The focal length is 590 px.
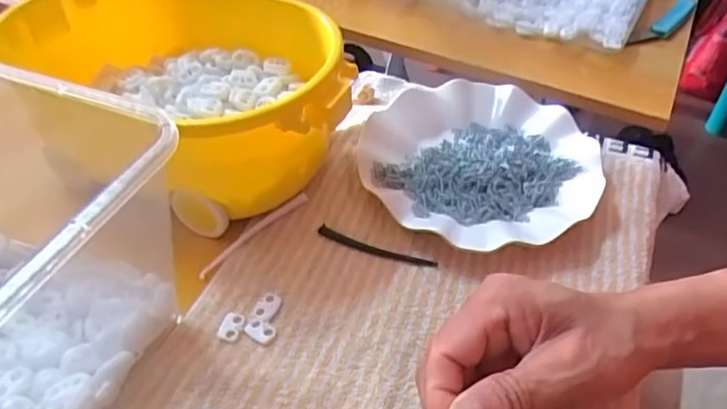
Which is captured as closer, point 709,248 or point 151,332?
point 151,332

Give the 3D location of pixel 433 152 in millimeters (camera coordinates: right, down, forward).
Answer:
(56, -41, 459)

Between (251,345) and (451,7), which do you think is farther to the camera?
(451,7)

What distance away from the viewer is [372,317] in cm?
36.7

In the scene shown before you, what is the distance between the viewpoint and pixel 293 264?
399mm

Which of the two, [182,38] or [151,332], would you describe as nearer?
[151,332]

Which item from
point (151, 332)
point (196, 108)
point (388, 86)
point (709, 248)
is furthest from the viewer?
point (709, 248)

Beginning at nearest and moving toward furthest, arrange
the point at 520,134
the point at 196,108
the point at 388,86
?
the point at 196,108
the point at 520,134
the point at 388,86

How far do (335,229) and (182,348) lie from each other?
125mm

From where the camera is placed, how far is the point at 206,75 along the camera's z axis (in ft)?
1.515

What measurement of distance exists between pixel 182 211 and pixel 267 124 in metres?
0.098

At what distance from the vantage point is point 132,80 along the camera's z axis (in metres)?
0.478

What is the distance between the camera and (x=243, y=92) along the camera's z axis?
44.7 cm

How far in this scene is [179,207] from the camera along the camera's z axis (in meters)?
0.403

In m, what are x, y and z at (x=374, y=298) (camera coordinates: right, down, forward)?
(0.008, 0.061, 0.380)

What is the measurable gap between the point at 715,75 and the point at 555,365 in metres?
1.408

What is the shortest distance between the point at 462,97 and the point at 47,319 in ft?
1.162

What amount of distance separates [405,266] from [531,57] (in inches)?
12.80

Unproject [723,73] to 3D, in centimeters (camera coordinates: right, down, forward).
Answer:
(88.1, -31.9, 137.4)

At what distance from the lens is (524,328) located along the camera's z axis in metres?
0.272

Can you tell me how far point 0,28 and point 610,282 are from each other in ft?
1.463

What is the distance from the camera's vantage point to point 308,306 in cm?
37.0

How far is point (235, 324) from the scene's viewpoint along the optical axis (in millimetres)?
361
